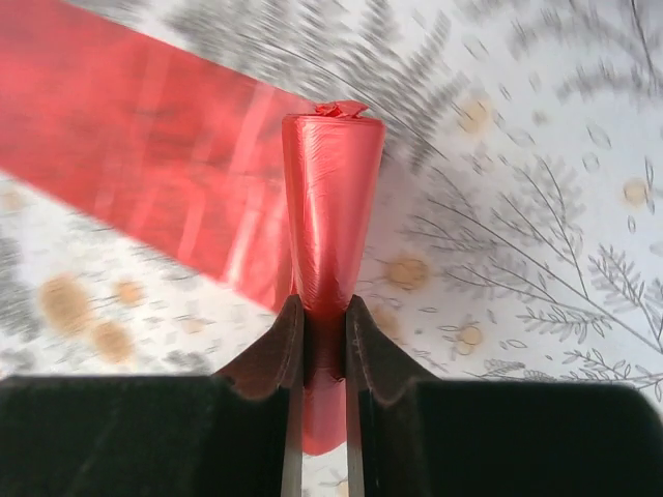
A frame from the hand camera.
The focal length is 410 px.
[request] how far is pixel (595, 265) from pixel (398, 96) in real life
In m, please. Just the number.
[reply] 0.121
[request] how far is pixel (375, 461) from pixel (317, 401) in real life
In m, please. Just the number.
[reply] 0.078
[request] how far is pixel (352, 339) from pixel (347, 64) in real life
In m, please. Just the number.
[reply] 0.149
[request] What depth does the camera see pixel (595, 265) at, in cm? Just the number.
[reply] 18.7
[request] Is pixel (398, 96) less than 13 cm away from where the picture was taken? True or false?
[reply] false
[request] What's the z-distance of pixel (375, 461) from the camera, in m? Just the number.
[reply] 0.060
